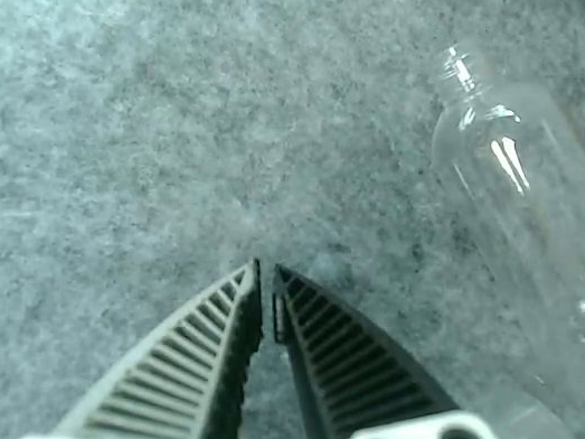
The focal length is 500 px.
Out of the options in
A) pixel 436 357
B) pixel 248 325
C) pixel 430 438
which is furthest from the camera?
pixel 436 357

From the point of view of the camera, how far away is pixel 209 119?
147 millimetres

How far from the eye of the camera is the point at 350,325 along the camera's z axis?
102 mm

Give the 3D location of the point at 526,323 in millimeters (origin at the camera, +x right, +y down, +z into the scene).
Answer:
(73, 32, 154)

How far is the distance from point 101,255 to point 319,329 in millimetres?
65

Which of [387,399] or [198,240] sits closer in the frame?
[387,399]

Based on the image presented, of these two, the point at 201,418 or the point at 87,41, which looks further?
the point at 87,41

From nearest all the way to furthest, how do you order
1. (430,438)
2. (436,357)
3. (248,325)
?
1. (430,438)
2. (248,325)
3. (436,357)

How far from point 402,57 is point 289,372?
0.103 meters

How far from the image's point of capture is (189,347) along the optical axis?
0.322ft

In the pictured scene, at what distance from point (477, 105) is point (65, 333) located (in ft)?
0.451

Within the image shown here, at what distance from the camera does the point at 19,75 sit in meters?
0.139

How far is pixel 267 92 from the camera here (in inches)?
5.96

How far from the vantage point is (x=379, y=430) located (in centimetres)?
7.5

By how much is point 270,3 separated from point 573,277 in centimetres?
12.9

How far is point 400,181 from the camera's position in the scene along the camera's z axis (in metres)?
0.154

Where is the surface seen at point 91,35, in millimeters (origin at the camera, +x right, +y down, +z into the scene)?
(-56, -51, 144)

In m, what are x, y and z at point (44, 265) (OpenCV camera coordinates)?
(-0.063, 0.012, 0.132)

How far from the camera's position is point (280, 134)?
150mm

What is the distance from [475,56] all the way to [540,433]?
12.0 cm

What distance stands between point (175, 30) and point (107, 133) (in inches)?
1.42

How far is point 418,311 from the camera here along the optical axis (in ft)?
0.487
